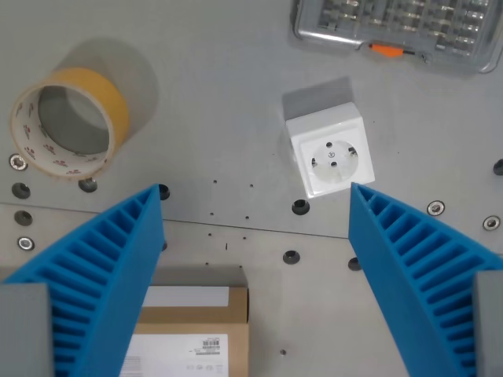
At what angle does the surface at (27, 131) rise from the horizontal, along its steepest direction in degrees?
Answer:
89 deg
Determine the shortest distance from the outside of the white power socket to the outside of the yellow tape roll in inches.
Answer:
5.6 inches
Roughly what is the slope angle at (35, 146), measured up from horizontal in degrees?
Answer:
89 deg
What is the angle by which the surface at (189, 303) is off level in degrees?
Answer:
89 deg
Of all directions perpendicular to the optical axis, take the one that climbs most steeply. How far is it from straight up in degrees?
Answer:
64 deg
